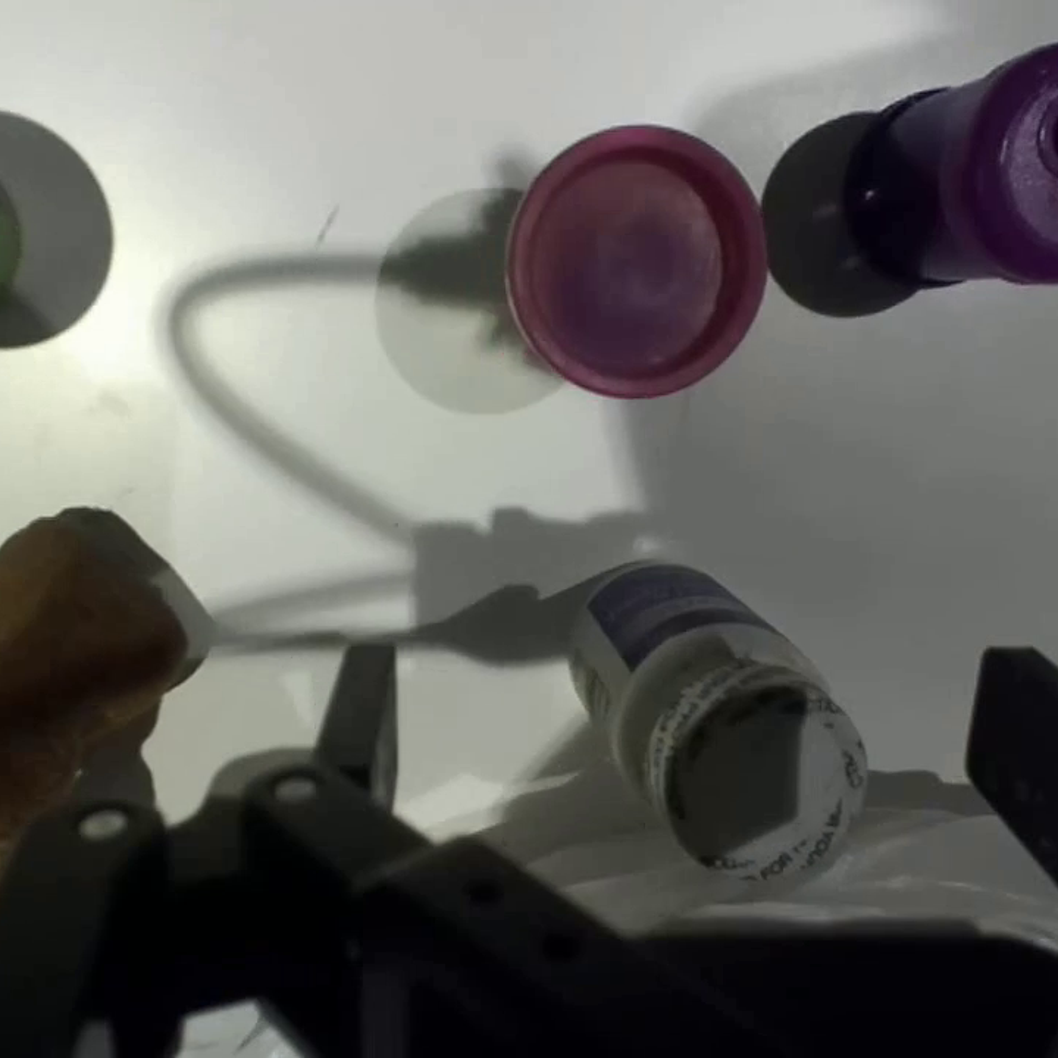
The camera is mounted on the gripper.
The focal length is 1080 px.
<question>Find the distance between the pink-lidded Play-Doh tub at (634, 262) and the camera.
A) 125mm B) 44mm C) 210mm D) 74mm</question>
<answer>C</answer>
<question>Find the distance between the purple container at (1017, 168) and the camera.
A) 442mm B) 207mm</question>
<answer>B</answer>
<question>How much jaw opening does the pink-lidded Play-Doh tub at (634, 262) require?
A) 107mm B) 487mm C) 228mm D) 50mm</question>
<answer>D</answer>
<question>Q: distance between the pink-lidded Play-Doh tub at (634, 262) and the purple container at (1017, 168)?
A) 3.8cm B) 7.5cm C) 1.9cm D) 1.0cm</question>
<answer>B</answer>
